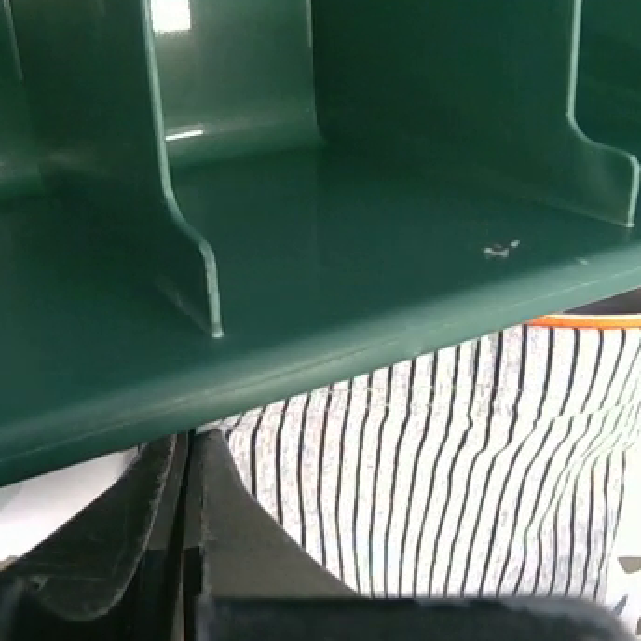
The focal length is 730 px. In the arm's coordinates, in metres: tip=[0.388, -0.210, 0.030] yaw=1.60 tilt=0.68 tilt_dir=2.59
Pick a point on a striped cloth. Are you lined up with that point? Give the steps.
Striped cloth: pixel (457, 472)
Going straight down, the gripper lands at: (164, 410)
Error right in the image ≈ 0.079 m
Error up in the image ≈ -0.028 m
Image right, in the arm's axes = (cos(yaw), sin(yaw)) = (cos(1.60), sin(1.60)) = (-0.029, 1.000)
Image up, in the arm's axes = (-sin(yaw), cos(yaw)) = (-1.000, -0.029)
Move = error right × image right + error up × image up = 0.079 × (-0.029, 1.000) + (-0.028) × (-1.000, -0.029) = (0.026, 0.080) m
New position = tip + move = (0.388, -0.210) + (0.026, 0.080) = (0.414, -0.130) m
Length of the move = √(0.026² + 0.080²) = 0.084 m
Lined up (within 0.02 m)? 0.084 ≥ 0.02, so no
